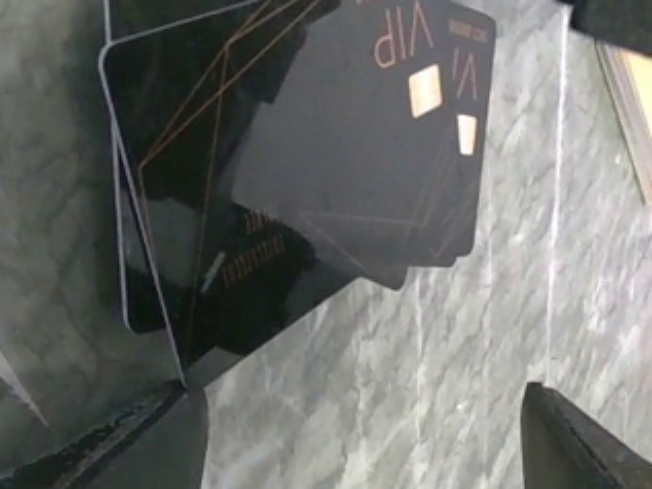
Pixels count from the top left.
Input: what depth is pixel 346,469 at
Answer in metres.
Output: 0.196m
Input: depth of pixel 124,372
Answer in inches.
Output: 5.6in
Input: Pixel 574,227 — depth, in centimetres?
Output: 27.7cm
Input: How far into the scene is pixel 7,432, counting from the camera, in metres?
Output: 0.128m
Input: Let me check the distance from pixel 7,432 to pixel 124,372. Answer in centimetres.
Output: 2.1cm
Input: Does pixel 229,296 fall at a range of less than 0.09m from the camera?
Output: no
